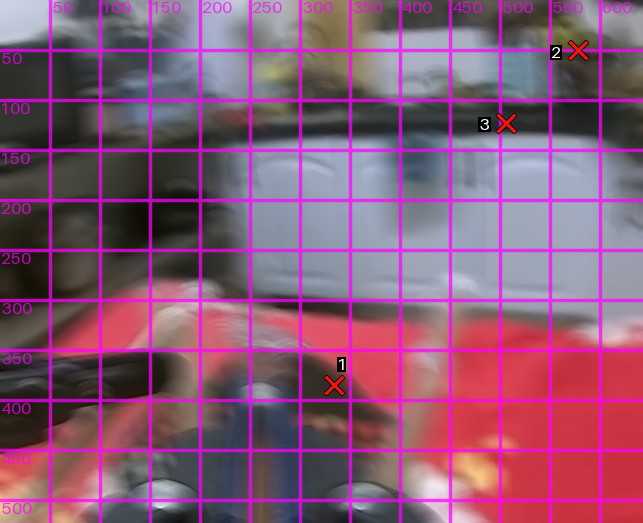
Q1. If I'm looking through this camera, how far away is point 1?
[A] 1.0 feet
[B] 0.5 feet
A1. A

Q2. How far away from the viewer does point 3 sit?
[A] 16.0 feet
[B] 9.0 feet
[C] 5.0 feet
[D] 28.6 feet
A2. C

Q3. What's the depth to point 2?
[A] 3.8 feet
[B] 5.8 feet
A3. B

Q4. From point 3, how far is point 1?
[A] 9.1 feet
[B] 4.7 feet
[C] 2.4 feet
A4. B

